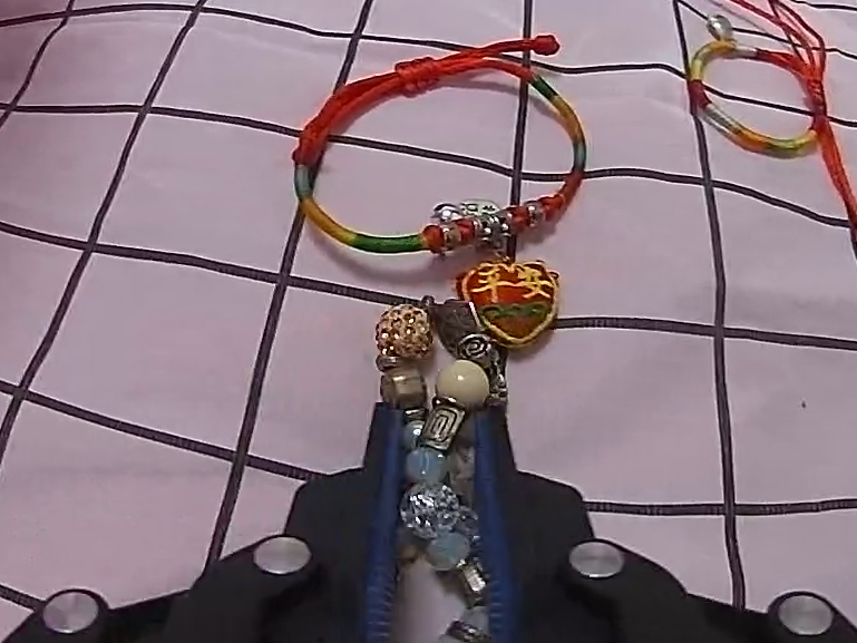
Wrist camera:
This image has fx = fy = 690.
For the gold charm at pixel (x=508, y=292), the width is 2 centimeters.
